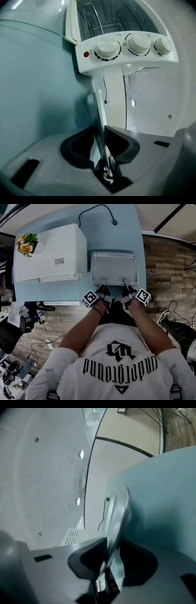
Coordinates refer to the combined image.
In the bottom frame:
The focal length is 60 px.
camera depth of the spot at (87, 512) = 83 centimeters
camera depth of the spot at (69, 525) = 394 centimeters
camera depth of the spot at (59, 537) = 297 centimeters
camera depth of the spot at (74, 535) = 38 centimeters
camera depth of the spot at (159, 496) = 7 centimeters
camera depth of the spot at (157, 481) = 7 centimeters
